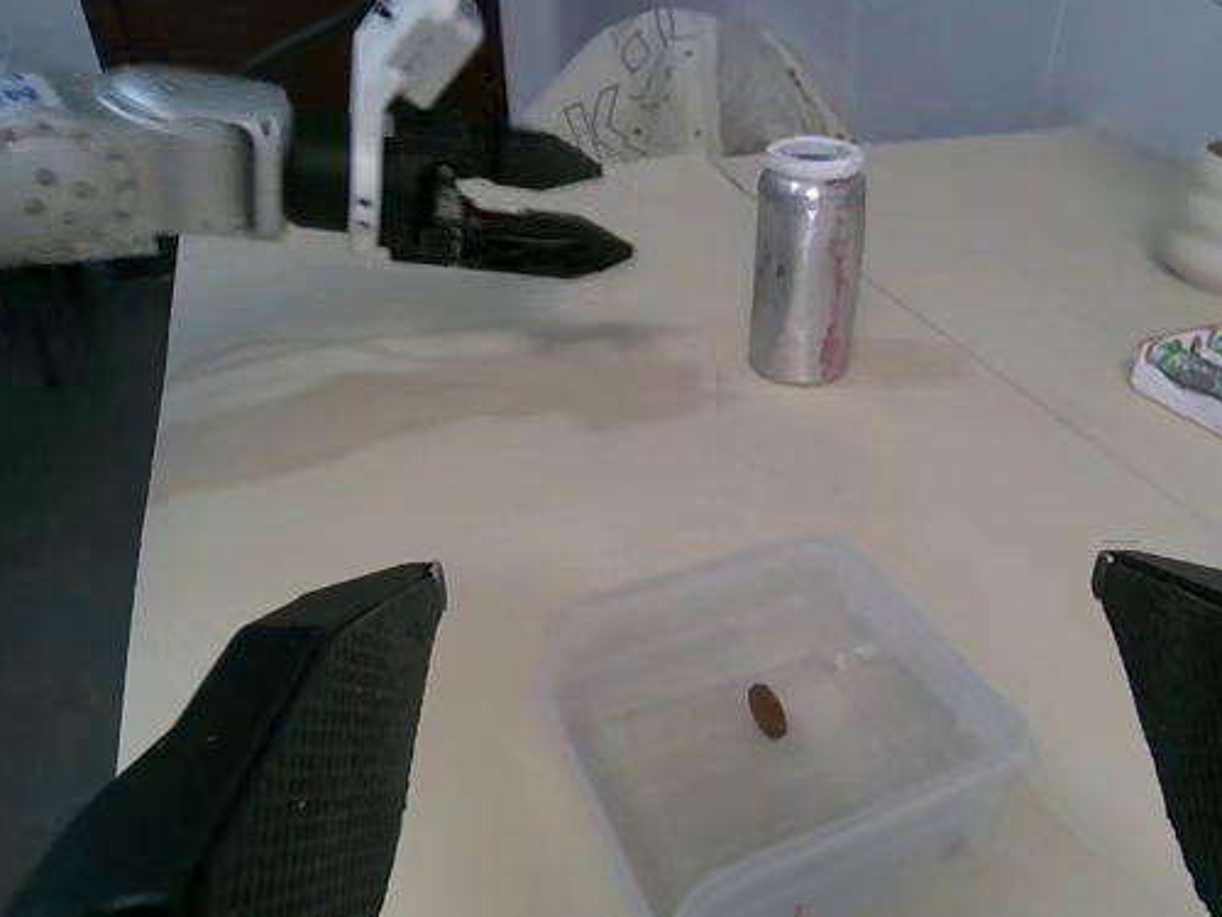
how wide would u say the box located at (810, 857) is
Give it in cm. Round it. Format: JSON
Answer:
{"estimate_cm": 12}
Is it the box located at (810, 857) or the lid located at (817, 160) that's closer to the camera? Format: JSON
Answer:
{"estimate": "box"}
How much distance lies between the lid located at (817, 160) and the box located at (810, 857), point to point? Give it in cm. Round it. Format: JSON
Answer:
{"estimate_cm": 32}
